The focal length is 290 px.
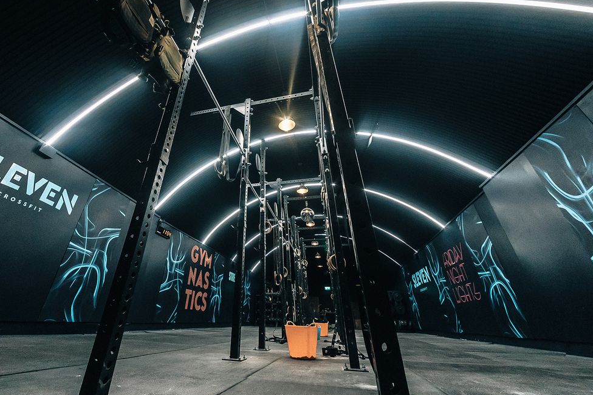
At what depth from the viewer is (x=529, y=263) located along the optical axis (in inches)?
343

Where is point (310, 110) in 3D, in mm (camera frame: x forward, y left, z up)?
(9126, -320, 2823)

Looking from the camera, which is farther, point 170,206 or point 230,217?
point 230,217

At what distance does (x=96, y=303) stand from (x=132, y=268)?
8.06 meters

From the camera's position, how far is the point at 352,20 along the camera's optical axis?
6.02 m

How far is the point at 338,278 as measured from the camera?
5296 millimetres

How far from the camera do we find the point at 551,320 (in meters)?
8.34

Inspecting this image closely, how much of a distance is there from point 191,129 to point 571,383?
852 cm

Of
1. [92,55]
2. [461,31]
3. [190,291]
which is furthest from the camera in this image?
[190,291]

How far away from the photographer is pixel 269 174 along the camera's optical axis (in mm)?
12715

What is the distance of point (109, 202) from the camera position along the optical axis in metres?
8.12

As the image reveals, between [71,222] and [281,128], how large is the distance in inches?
248

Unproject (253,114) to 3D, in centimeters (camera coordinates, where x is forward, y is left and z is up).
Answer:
(885, 147, 269)

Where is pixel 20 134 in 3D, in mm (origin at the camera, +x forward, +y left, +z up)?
(5329, 6065, 1371)

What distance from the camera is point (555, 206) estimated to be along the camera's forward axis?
744cm

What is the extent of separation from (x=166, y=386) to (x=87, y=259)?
7.02 meters

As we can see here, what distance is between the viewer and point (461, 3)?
5.49 meters

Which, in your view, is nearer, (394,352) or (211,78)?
(394,352)

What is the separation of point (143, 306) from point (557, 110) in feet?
41.6

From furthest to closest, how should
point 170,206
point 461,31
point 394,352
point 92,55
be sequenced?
point 170,206
point 461,31
point 92,55
point 394,352

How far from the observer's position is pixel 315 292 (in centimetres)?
3268

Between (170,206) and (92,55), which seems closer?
(92,55)

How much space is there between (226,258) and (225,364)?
46.0ft
